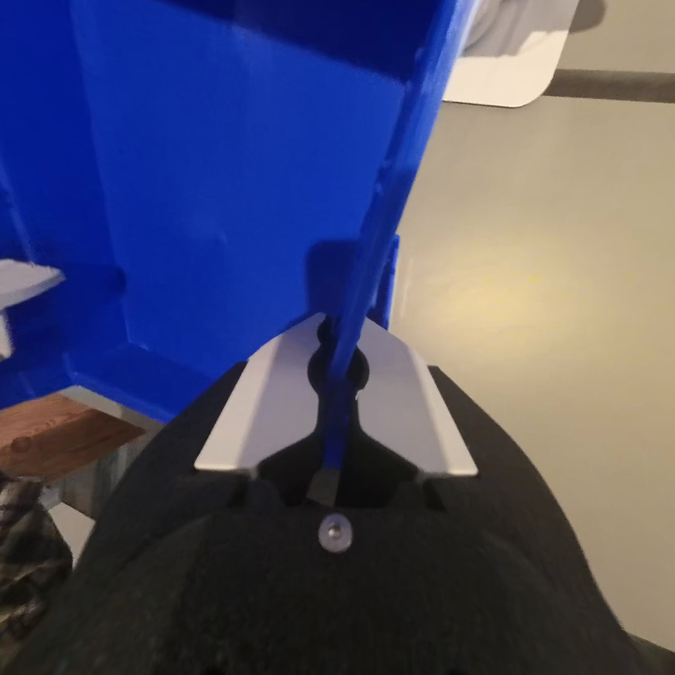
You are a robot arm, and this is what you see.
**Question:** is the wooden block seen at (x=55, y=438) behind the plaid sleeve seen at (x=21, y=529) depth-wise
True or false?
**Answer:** true

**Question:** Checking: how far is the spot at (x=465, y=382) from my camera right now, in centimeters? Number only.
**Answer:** 36.3

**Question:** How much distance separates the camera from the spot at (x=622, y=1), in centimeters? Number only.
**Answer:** 26.8

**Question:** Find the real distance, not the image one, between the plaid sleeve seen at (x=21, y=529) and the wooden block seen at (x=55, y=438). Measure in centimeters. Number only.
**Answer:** 44.9

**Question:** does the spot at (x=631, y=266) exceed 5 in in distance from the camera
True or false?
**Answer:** true

